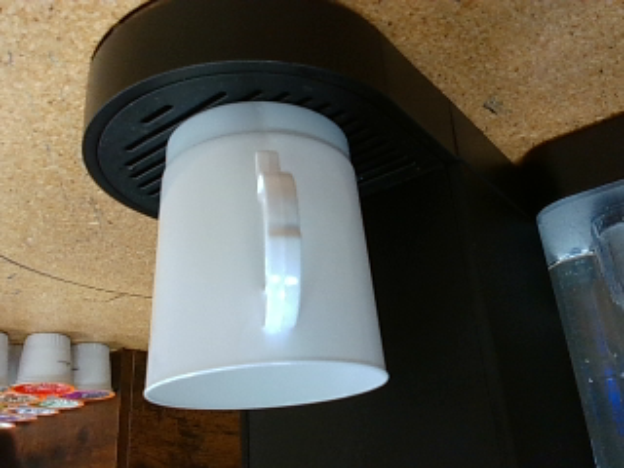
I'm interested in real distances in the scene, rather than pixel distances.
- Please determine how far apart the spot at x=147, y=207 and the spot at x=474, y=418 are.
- About 0.149 metres.
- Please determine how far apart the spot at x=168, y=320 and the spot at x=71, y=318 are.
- About 0.353 metres.
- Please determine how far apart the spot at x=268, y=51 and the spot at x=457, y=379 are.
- About 0.122 metres.
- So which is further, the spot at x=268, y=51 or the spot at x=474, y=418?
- It would be the spot at x=474, y=418.
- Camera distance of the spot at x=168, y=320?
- 0.160 metres, roughly.
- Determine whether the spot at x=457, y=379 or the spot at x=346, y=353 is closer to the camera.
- The spot at x=346, y=353 is nearer.
